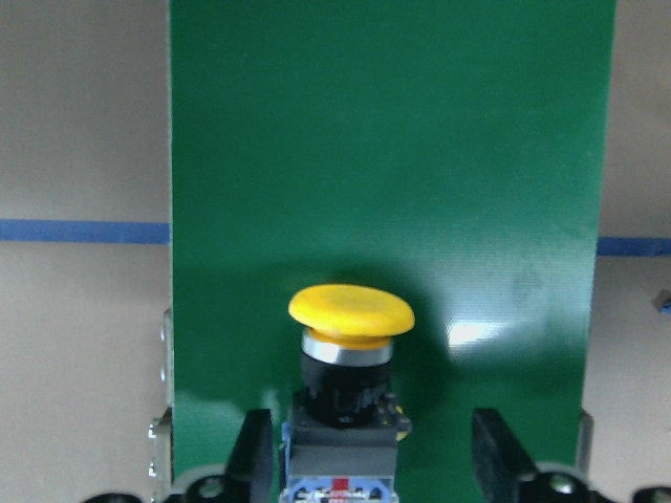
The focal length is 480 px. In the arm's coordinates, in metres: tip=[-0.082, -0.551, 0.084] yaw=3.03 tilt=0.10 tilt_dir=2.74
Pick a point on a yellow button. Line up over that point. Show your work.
Yellow button: pixel (352, 316)
Where the gripper would land: (375, 427)
Error right in the image: about -0.008 m
Error up in the image: about 0.039 m
Image right, in the arm's axes = (cos(yaw), sin(yaw)) = (cos(3.03), sin(3.03)) = (-0.994, 0.111)
Image up, in the arm's axes = (-sin(yaw), cos(yaw)) = (-0.111, -0.994)
Move = error right * image right + error up * image up = -0.008 * (-0.994, 0.111) + 0.039 * (-0.111, -0.994) = (0.004, -0.040) m
Goal = tip + move = (-0.082, -0.551) + (0.004, -0.040) = (-0.078, -0.591) m
Length of the move = sqrt(0.004^2 + (-0.040)^2) = 0.040 m
Lined up already (within 0.02 m)? 0.040 >= 0.02, so no
